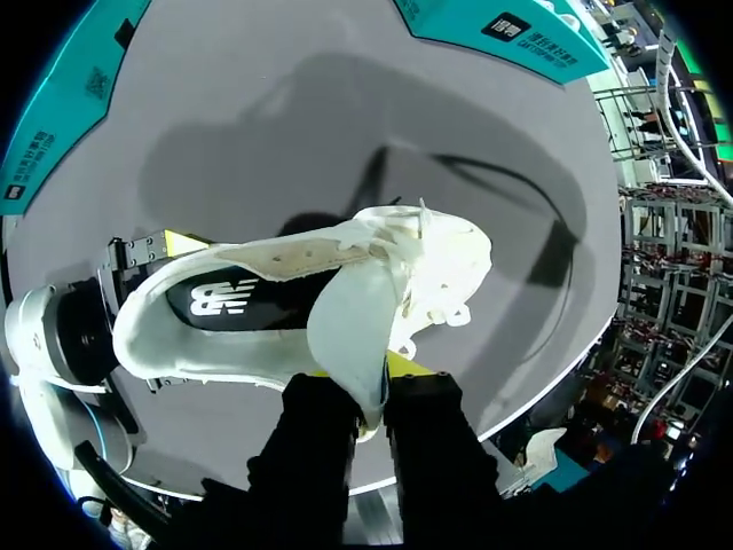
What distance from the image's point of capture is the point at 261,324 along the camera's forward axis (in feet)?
0.555

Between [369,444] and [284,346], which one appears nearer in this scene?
[284,346]

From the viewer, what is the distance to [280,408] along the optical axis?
21.8 centimetres

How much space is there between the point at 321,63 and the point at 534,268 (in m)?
0.365

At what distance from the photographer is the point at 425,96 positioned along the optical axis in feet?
0.700

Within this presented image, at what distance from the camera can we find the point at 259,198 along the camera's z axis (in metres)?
0.189

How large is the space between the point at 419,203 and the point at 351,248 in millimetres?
130

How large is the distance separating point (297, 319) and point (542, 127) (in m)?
0.422

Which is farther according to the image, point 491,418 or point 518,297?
point 491,418

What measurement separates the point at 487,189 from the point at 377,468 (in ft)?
1.346

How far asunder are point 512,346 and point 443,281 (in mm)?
226

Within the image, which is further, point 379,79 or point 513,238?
point 513,238

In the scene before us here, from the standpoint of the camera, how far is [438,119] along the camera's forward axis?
0.724 feet

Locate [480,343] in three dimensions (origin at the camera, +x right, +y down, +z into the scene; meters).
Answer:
(0.137, 0.100, 0.275)

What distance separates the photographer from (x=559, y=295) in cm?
31.6

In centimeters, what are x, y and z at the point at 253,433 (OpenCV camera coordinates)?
(-14.1, 20.3, 21.3)

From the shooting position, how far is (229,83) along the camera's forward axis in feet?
0.524

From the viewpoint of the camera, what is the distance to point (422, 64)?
8.12 inches

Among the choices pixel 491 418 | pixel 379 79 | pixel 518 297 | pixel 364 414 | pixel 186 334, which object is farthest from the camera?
pixel 491 418

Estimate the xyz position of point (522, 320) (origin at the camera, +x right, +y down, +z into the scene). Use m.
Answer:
(0.216, 0.081, 0.294)

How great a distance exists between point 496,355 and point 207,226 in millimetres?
373

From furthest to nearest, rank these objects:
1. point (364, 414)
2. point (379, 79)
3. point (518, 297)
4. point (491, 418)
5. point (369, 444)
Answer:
point (491, 418), point (518, 297), point (369, 444), point (379, 79), point (364, 414)

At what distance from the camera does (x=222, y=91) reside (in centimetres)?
16.0
